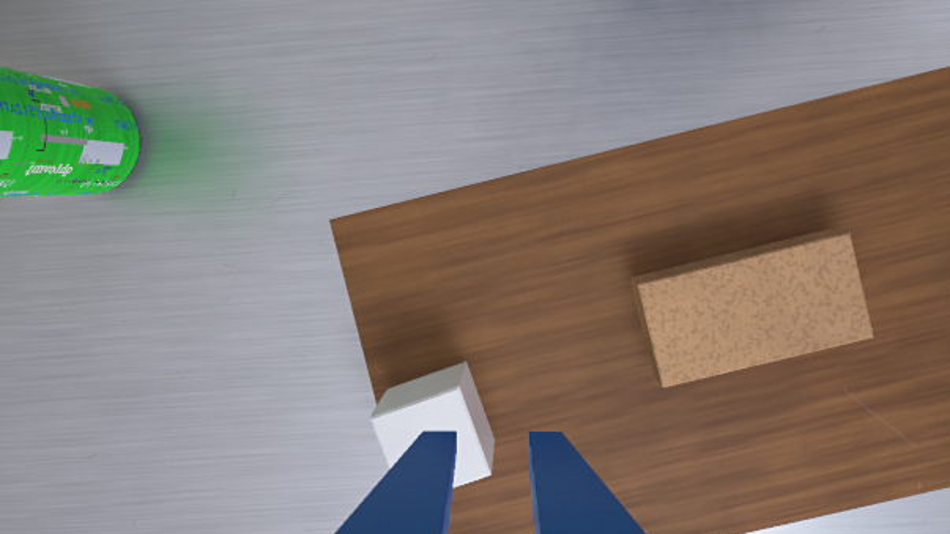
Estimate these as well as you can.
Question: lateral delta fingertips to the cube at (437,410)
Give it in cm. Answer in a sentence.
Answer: The lateral offset of the cube at (437,410) from the gripper fingertips is 2.5 cm to the left.

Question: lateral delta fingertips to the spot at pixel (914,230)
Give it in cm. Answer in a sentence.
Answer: The lateral offset of the spot at pixel (914,230) from the gripper fingertips is 20.5 cm to the right.

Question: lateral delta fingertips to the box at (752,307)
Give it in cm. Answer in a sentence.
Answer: The lateral offset of the box at (752,307) from the gripper fingertips is 11.9 cm to the right.

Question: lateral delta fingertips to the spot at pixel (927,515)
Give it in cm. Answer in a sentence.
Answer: The lateral offset of the spot at pixel (927,515) from the gripper fingertips is 21.6 cm to the right.

